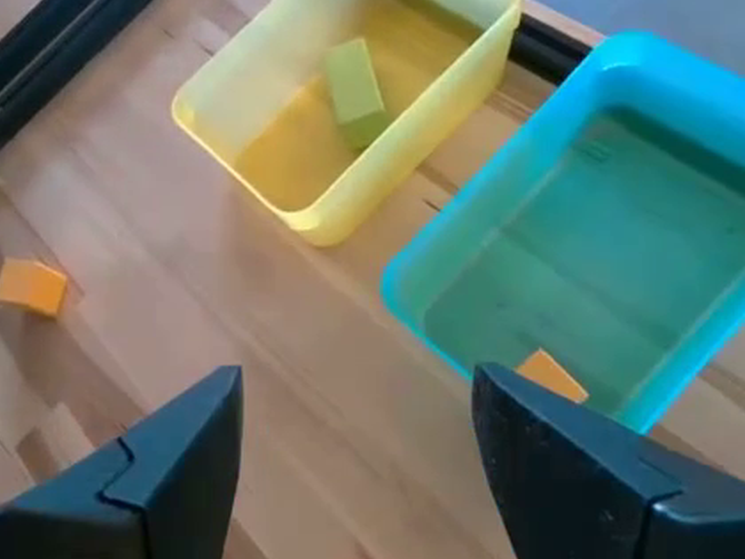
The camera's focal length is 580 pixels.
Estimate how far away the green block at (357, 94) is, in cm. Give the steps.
Physical size ≈ 3.3 cm
Edge pixels: (331, 103), (378, 88)
Size in pixels = √((378 - 331)² + (103 - 88)²) = 49 px
Distance = focal length × physical size / size in pixels = 580 × 3.3 / 49 = 39.1 cm
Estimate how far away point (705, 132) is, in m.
0.300
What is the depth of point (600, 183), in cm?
33.6
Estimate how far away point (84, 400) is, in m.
0.379
